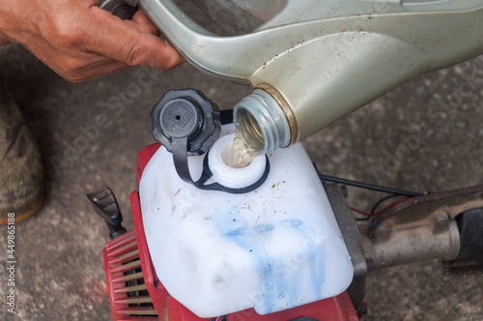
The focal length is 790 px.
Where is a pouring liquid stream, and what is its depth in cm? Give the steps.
Location: (239, 154)
Opposite edges: (236, 167), (241, 136)
Size in the image = √((241 - 236)² + (167 - 136)²) = 31 px
Physical size ≈ 2.1 cm
Distance from the camera = focal length × physical size / size in the image = 790 × 2.1 / 31 = 53.5 cm
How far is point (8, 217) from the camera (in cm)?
75.8
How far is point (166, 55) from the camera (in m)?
0.574
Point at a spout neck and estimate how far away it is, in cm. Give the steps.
Location: (262, 122)
Opposite edges: (247, 96), (275, 148)
Size in the image = √((275 - 247)² + (148 - 96)²) = 59 px
Physical size ≈ 3.8 cm
Distance from the camera = focal length × physical size / size in the image = 790 × 3.8 / 59 = 50.9 cm
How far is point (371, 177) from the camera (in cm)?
80.1
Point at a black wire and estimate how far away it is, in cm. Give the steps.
Location: (369, 186)
Opposite edges: (319, 177), (423, 194)
Size in the image = √((423 - 319)² + (194 - 177)²) = 105 px
Physical size ≈ 9.1 cm
Distance from the camera = focal length × physical size / size in the image = 790 × 9.1 / 105 = 68.5 cm
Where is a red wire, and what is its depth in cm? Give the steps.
Location: (382, 210)
Opposite edges: (354, 211), (408, 197)
Size in the image = √((408 - 354)² + (211 - 197)²) = 56 px
Physical size ≈ 5.0 cm
Distance from the camera = focal length × physical size / size in the image = 790 × 5.0 / 56 = 70.5 cm
